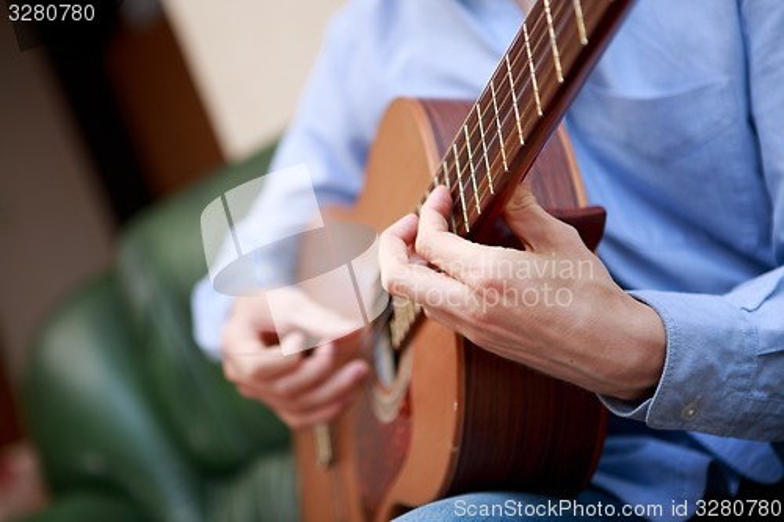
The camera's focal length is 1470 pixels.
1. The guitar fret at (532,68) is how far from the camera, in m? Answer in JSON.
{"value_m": 0.858}
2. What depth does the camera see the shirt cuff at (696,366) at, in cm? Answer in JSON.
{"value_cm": 92.8}
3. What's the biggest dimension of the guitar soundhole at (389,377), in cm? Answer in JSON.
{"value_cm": 7.8}
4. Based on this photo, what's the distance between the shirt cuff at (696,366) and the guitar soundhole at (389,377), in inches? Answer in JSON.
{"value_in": 11.9}
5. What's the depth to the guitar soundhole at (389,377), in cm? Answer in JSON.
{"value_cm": 115.7}
